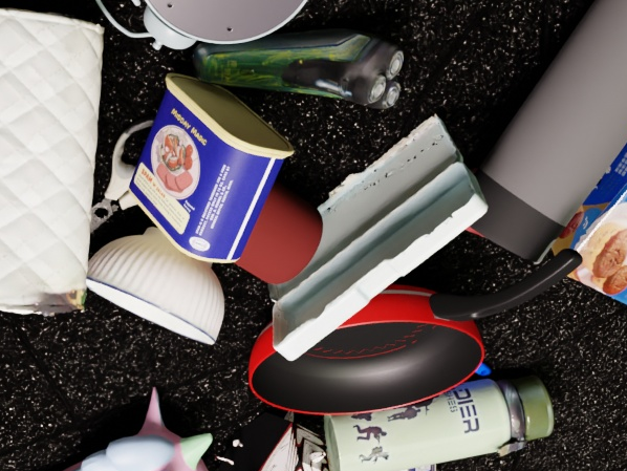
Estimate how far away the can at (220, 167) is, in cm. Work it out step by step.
Edge pixels: (237, 98), (167, 237)
True size parallel to the image plane ≈ 11.1 cm
Size in pixels = √((237 − 167)² + (237 − 98)²) = 156 px
Focal length ≈ 960 px
Distance = focal length × true size / size in pixels = 960 × 11.1 / 156 = 68.3 cm
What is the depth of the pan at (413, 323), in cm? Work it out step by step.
Edge pixels: (248, 369), (579, 262)
True size parallel to the image plane ≈ 29.5 cm
Size in pixels = √((579 − 248)² + (369 − 262)²) = 348 px
Distance = focal length × true size / size in pixels = 960 × 29.5 / 348 = 81.4 cm
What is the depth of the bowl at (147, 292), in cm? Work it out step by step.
Edge pixels: (91, 258), (222, 324)
True size parallel to the image plane ≈ 11.7 cm
Size in pixels = √((222 − 91)² + (324 − 258)²) = 147 px
Distance = focal length × true size / size in pixels = 960 × 11.7 / 147 = 76.4 cm
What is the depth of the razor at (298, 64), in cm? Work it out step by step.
Edge pixels: (192, 51), (399, 83)
True size parallel to the image plane ≈ 15.1 cm
Size in pixels = √((399 − 192)² + (83 − 51)²) = 209 px
Distance = focal length × true size / size in pixels = 960 × 15.1 / 209 = 69.4 cm
